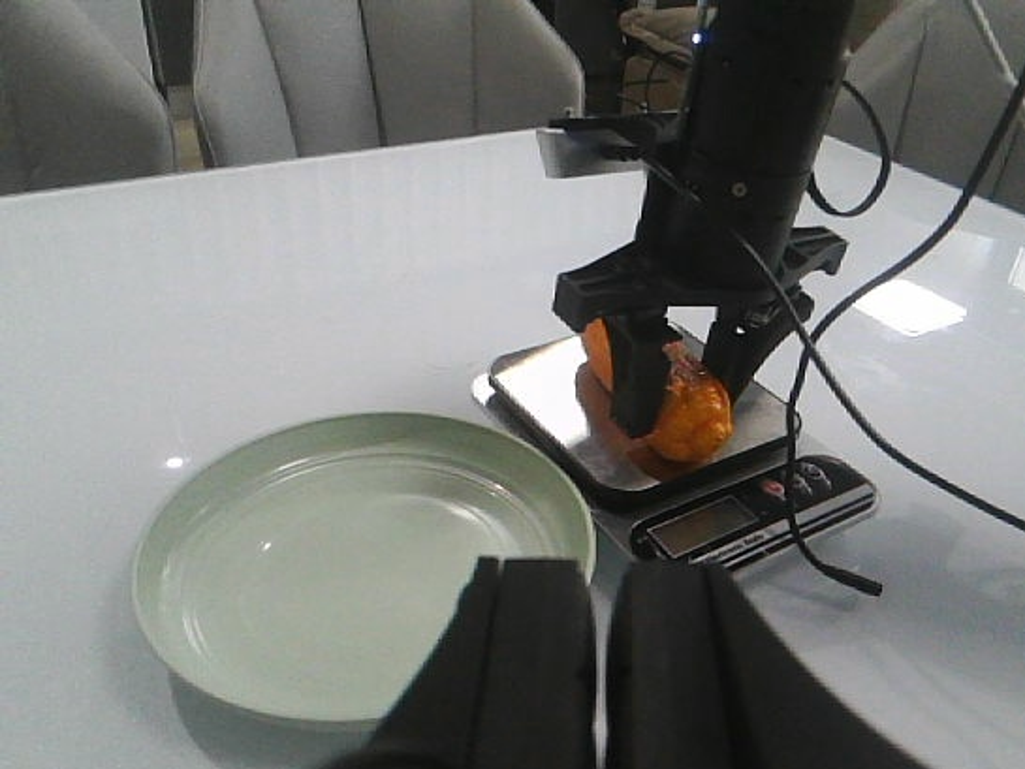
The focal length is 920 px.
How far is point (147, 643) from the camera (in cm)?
39.2
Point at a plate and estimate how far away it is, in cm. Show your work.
Location: (303, 572)
Edge pixels: (175, 671), (518, 442)
Apparent size = √((518 − 175)² + (671 − 442)²) = 412 px
True size ≈ 19.1 cm
Depth = focal length × true size ÷ apparent size = 920 × 19.1 ÷ 412 = 42.7 cm
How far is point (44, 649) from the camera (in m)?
0.385
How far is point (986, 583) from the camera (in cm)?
47.0
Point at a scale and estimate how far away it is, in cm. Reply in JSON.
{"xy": [721, 512], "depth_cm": 45.9}
